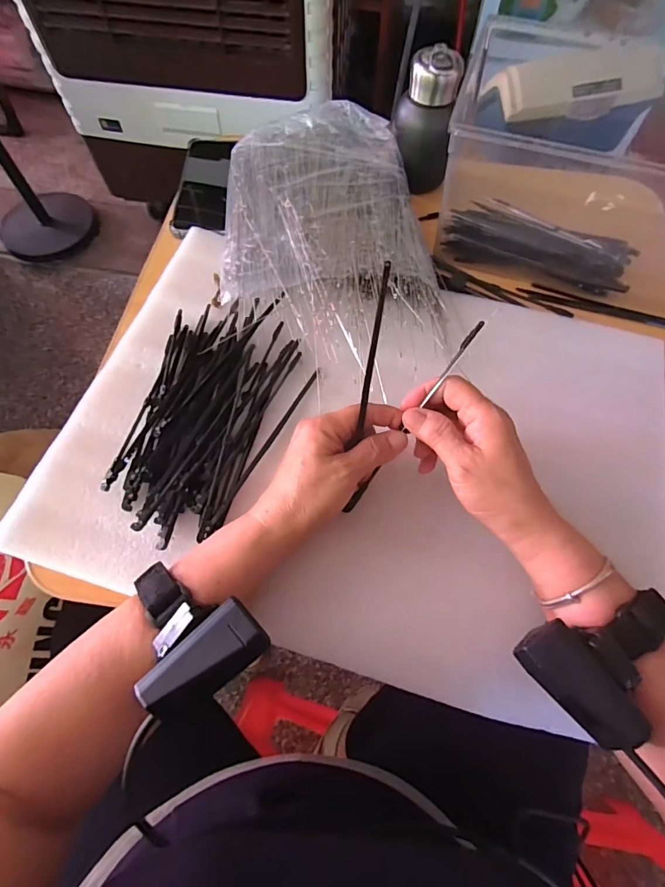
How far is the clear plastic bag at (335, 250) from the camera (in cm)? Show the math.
Edge pixels: (338, 100), (338, 396)
Actual span ≈ 30.3 cm
Span in the image = 396 - 100 = 296 px
Focal length ≈ 430 px
Distance = focal length × actual span / span in the image = 430 × 30.3 / 296 = 44.0 cm
